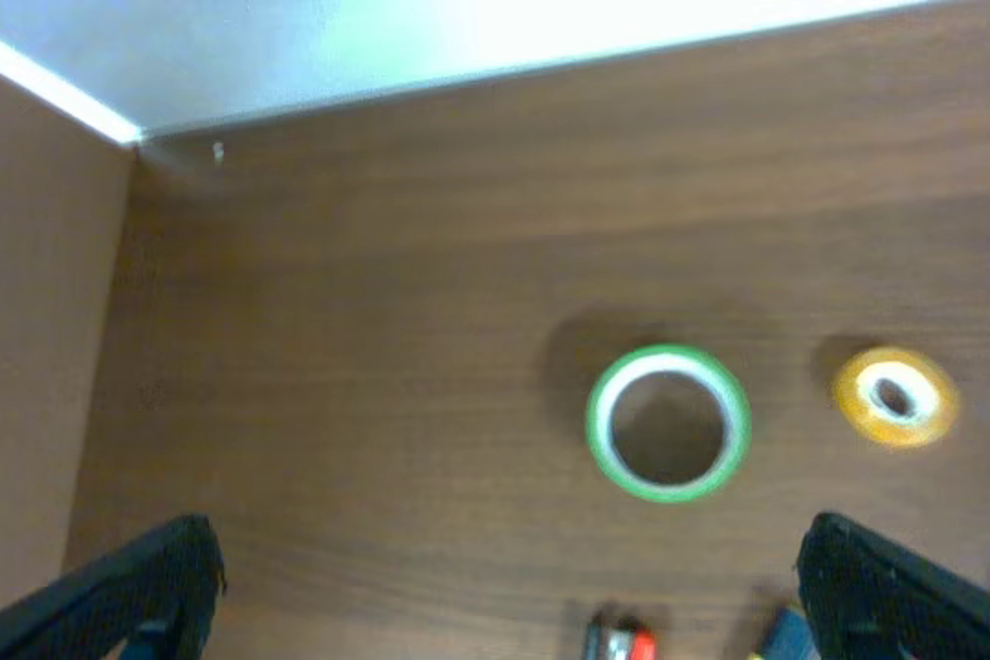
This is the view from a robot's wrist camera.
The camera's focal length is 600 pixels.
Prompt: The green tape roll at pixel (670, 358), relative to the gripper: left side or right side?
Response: right

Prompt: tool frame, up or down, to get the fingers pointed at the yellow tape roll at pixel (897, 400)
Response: down

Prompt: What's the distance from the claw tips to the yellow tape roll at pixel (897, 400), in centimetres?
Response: 34.7cm

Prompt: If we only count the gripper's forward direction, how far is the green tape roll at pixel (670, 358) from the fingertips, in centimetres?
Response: 24.1cm

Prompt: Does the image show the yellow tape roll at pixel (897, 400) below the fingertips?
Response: no

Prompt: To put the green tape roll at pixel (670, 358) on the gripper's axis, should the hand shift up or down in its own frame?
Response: down

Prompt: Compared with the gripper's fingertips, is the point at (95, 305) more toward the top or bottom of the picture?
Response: top

